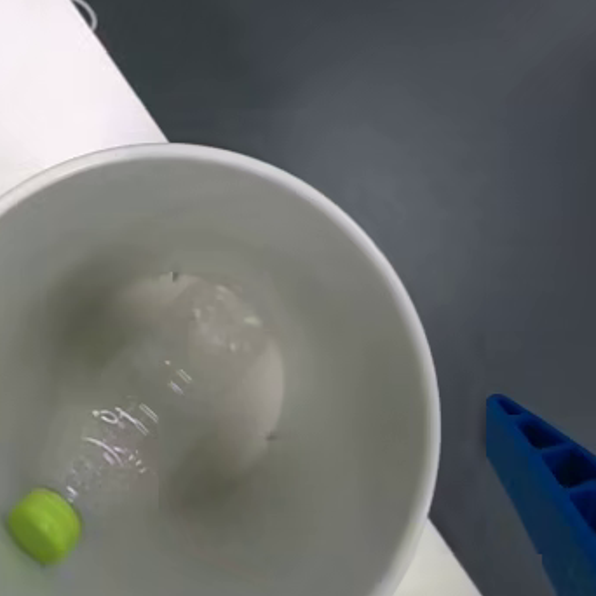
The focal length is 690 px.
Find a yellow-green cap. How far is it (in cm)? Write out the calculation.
Position in the image: (44, 527)
Endpoints: (21, 502), (70, 551)
Apparent size = sqrt((70 - 21)^2 + (551 - 502)^2) = 69 px
Actual size: about 3.1 cm
Distance = focal length * actual size / apparent size = 690 * 3.1 / 69 = 31.0 cm
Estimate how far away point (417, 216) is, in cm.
128.0
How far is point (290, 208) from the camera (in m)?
0.287
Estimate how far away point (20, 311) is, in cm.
34.7
